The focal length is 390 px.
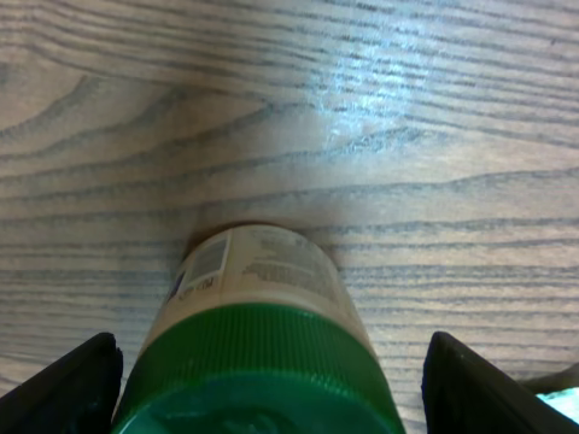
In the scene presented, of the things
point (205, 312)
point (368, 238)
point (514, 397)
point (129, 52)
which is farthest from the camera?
point (368, 238)

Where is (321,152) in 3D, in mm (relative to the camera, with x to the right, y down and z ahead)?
(11, -23, 142)

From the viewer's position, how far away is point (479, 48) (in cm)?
13.6

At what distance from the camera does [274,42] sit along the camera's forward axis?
13.1 centimetres

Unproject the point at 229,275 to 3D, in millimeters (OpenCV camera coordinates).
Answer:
(-16, 15, 102)

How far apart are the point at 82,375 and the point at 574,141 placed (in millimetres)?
169

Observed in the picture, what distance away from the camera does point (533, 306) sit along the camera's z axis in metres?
0.17

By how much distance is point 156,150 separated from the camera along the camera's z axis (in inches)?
5.44

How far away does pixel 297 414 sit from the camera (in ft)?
0.23

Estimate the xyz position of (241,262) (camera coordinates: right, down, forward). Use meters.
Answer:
(-0.014, 0.013, 0.110)

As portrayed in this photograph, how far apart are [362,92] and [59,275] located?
135mm

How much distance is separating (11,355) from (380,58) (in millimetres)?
190

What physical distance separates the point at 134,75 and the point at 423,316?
0.14 m

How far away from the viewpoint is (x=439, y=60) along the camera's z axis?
0.14 m

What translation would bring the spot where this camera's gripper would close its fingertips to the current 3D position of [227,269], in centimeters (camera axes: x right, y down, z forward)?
(-0.8, -2.0, 1.2)

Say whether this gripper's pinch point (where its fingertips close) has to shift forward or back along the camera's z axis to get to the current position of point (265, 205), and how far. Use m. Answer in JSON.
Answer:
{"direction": "forward", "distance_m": 0.052}

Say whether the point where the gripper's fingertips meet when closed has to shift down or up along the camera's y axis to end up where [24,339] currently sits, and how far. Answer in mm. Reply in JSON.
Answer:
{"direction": "down", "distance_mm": 18}

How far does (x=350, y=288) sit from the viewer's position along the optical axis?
0.16 metres

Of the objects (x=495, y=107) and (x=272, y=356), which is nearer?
(x=272, y=356)

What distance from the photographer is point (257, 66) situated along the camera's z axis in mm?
133

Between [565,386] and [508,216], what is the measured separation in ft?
0.28

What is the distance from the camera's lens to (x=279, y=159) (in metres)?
0.14

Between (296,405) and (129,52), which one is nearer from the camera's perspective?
(296,405)

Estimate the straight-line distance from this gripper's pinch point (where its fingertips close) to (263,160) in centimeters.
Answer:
7.2

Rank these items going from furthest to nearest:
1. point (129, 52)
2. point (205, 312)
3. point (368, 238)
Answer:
point (368, 238) → point (129, 52) → point (205, 312)

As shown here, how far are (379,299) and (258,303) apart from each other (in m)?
0.09
